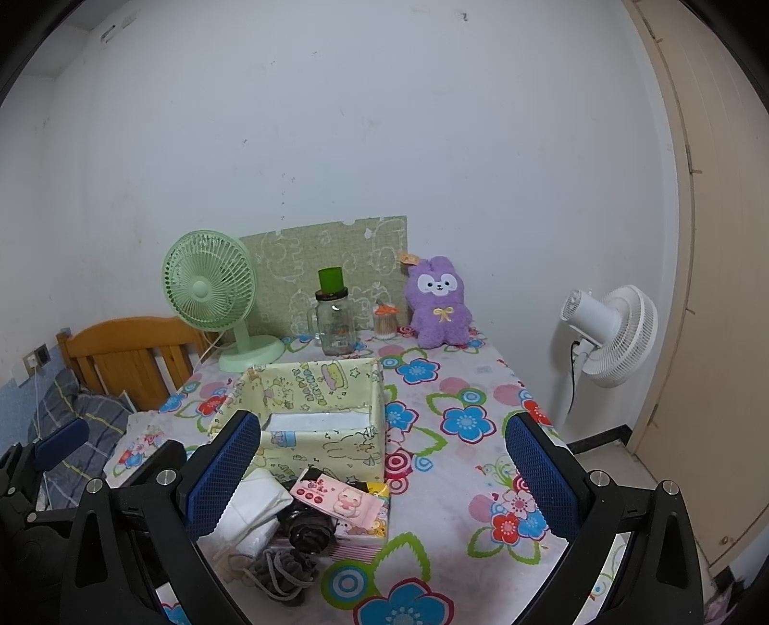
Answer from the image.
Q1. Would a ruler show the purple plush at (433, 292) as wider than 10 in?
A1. No.

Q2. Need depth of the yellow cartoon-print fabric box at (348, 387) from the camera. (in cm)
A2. 41.9 cm.

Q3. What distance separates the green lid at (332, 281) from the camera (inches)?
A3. 23.6 in.

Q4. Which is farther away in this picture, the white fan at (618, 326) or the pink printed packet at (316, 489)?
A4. The white fan.

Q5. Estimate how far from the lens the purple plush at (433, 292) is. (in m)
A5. 0.640 m.

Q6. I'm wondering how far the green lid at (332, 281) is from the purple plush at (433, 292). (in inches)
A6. 8.7 in.

